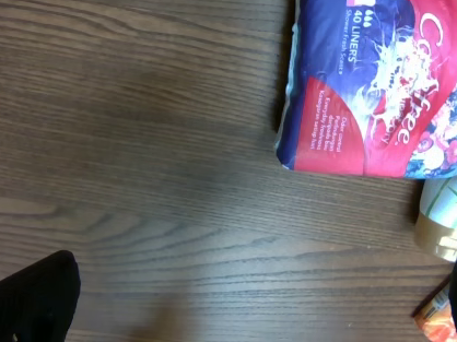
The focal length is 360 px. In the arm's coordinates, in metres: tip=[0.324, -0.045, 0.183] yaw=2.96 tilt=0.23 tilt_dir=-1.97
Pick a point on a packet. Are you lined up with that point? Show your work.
Packet: pixel (396, 25)
Spot straight below the gripper: (244, 132)
Offset right in the picture ≈ 0.088 m
Offset up in the picture ≈ 0.077 m
Picture right, in the arm's axes = (cos(yaw), sin(yaw)) = (cos(2.96), sin(2.96)) = (-0.984, 0.181)
Picture up, in the arm's axes = (-sin(yaw), cos(yaw)) = (-0.181, -0.984)
Move = offset right × picture right + offset up × picture up = 0.088 × (-0.984, 0.181) + 0.077 × (-0.181, -0.984) = (-0.101, -0.060) m
New position = tip + move = (0.324, -0.045) + (-0.101, -0.060) = (0.223, -0.105) m
Distance to move = √((-0.101)² + (-0.060)²) = 0.117 m
Lined up (within 0.02 m)? 0.117 ≥ 0.02, so no
